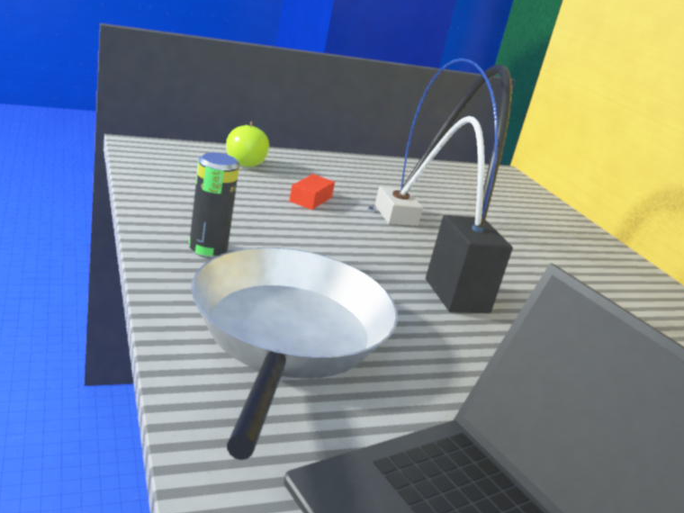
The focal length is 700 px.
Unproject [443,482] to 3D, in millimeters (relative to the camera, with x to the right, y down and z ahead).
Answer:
(91, 202, 627)

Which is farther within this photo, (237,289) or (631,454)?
(237,289)

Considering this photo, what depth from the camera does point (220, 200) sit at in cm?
90.1

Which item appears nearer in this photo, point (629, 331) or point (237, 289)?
point (629, 331)

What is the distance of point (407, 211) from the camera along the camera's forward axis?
3.822 ft

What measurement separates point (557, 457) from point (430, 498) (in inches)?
4.76

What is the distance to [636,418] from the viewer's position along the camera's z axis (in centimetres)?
58.5

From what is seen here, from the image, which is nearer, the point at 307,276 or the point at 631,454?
the point at 631,454

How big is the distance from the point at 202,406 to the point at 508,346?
30.4cm

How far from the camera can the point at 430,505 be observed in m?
0.60

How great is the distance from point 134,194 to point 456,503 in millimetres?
700

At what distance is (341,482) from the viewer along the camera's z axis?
604 millimetres

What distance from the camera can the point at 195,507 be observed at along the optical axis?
564 mm

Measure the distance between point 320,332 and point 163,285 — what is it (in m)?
0.20

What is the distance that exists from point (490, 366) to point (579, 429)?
0.355 feet

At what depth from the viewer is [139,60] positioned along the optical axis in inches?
53.56

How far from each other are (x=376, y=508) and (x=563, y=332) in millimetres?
234

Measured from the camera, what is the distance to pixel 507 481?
2.120 feet

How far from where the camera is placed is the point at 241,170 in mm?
1258

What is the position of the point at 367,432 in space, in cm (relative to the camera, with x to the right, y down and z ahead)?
(2.5, 17.3, 68.8)

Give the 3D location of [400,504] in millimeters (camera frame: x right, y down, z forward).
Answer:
(49, 210, 595)
